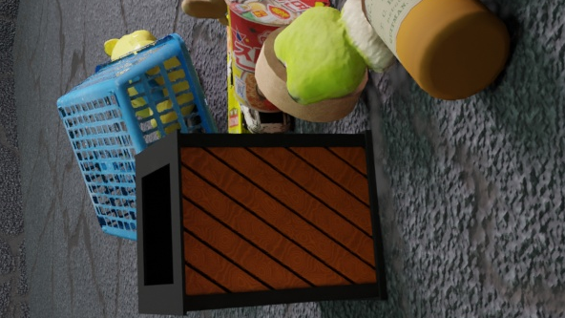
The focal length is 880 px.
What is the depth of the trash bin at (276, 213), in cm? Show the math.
Edge pixels: (135, 222), (379, 222)
Actual size ≈ 21.1 cm
Apparent size = 379 - 135 = 244 px
Depth = focal length * actual size / apparent size = 880 * 21.1 / 244 = 76.1 cm
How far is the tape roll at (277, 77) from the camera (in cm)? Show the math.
Edge pixels: (256, 62), (355, 106)
Actual size ≈ 9.4 cm
Apparent size = sqrt((355 - 256)^2 + (106 - 62)^2) = 108 px
Depth = focal length * actual size / apparent size = 880 * 9.4 / 108 = 76.6 cm
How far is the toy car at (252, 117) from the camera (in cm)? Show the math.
Edge pixels: (231, 61), (231, 133)
Actual size ≈ 7.5 cm
Apparent size = 133 - 61 = 72 px
Depth = focal length * actual size / apparent size = 880 * 7.5 / 72 = 91.7 cm
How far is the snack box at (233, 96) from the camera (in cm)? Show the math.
Edge pixels: (226, 26), (246, 133)
Actual size ≈ 12.3 cm
Apparent size = sqrt((246 - 226)^2 + (133 - 26)^2) = 109 px
Depth = focal length * actual size / apparent size = 880 * 12.3 / 109 = 99.3 cm
